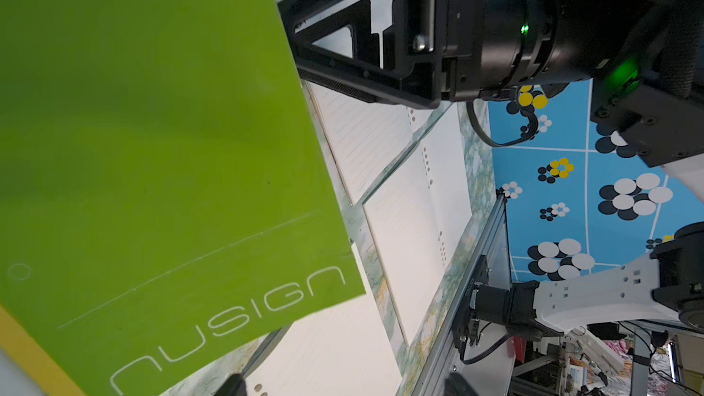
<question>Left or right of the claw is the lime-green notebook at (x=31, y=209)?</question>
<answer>left</answer>
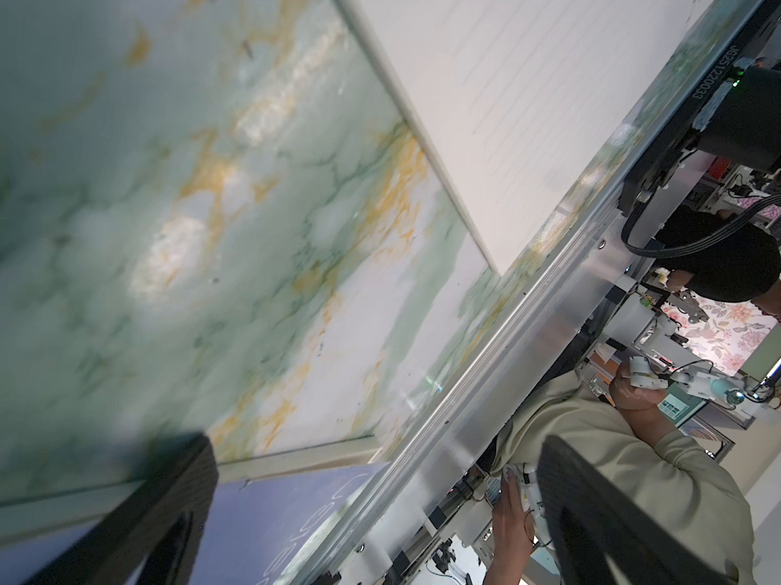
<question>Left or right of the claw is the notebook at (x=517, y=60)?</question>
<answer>right</answer>
